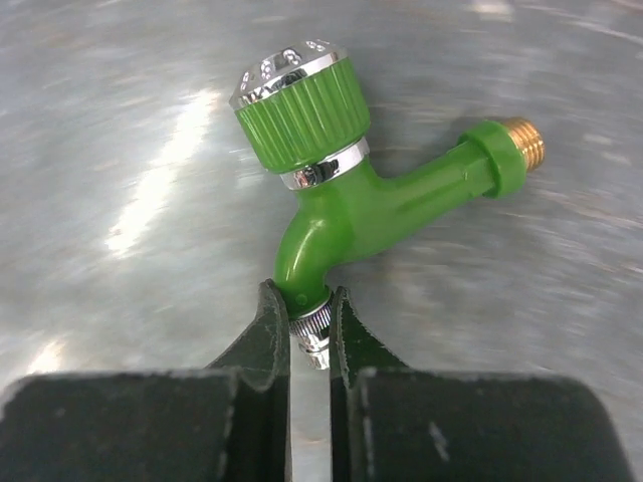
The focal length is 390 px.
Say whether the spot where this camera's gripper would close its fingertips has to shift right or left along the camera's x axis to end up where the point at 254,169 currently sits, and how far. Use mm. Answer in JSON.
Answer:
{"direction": "left", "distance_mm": 23}

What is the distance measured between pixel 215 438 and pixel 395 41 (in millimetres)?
145

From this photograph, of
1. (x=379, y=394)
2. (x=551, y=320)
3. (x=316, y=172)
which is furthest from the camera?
(x=551, y=320)

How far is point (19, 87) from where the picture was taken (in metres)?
0.145

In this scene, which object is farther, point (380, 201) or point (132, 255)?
point (132, 255)

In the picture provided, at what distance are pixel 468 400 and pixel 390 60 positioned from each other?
13.6 centimetres

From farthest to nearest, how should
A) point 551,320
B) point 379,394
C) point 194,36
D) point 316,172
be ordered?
point 551,320 > point 194,36 > point 316,172 > point 379,394

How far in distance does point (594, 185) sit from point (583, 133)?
2.1 cm

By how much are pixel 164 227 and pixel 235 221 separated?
29mm

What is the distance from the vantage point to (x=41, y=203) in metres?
0.154

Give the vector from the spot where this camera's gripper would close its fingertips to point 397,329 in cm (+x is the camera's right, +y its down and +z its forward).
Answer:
(3.5, 1.7, 1.7)

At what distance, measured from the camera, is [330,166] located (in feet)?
0.386

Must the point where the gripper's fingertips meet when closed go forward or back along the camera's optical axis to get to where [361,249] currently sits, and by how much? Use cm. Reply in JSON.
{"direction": "back", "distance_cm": 1.9}

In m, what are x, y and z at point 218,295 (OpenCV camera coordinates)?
(-0.042, 0.022, 0.163)

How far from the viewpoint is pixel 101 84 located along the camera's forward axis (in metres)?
0.145

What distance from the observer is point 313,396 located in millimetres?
173

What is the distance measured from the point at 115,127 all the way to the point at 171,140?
0.86 inches

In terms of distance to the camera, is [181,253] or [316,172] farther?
[181,253]

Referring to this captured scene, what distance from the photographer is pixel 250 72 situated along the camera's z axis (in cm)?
11.6

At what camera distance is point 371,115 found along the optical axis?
0.147 m

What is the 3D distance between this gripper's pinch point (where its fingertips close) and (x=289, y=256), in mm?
26

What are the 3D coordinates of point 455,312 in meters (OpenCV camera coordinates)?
(0.057, 0.030, 0.165)

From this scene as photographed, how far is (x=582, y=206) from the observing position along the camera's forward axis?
0.155 m

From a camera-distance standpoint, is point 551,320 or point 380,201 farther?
point 551,320

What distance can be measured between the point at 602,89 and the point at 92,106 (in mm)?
191

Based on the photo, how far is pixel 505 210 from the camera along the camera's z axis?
155 millimetres

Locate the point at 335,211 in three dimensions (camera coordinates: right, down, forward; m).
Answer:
(0.005, -0.010, 0.123)
